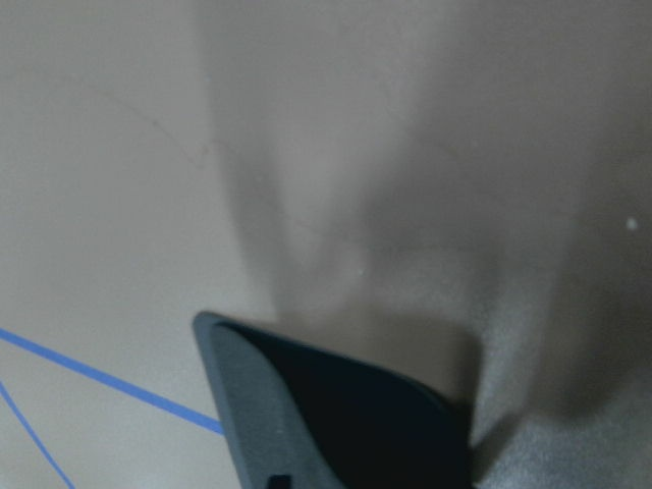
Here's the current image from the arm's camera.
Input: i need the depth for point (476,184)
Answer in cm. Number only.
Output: 9.1
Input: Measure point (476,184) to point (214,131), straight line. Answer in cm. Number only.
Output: 6.2
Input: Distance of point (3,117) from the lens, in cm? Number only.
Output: 14.6
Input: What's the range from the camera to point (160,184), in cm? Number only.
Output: 13.1
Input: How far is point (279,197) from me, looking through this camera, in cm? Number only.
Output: 11.5
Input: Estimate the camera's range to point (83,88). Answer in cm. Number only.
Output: 12.3
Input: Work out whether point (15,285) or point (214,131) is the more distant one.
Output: point (15,285)
